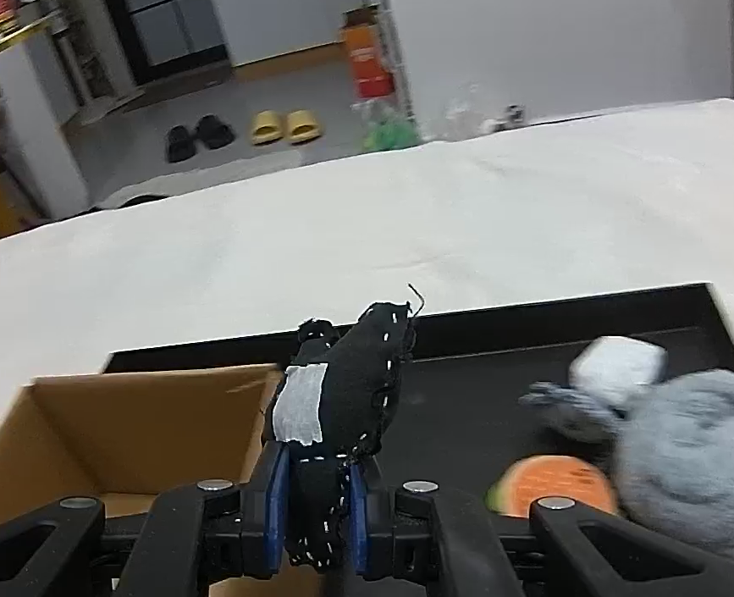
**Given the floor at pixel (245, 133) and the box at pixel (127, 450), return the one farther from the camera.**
floor

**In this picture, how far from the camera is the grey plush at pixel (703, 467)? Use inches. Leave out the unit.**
8.0

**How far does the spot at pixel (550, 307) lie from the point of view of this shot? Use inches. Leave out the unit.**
13.1

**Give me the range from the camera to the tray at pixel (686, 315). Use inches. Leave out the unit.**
12.7

